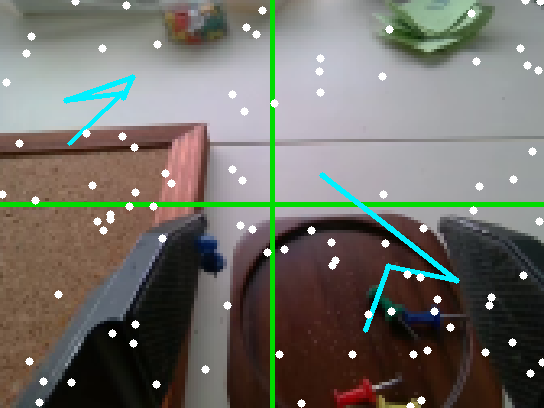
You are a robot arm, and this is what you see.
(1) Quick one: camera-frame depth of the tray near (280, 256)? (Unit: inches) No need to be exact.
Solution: 6
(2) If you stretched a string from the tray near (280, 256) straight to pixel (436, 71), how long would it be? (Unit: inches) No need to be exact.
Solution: 9
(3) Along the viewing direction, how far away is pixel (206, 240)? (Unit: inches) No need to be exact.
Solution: 4
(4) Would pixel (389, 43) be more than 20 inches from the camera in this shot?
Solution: No
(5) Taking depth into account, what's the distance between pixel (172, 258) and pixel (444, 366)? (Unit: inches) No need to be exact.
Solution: 5
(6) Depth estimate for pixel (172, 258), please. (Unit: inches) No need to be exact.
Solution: 3
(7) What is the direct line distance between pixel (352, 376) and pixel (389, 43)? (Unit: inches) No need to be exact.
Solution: 12
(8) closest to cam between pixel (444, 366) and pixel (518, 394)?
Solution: pixel (518, 394)
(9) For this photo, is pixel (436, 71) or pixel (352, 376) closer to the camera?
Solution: pixel (352, 376)
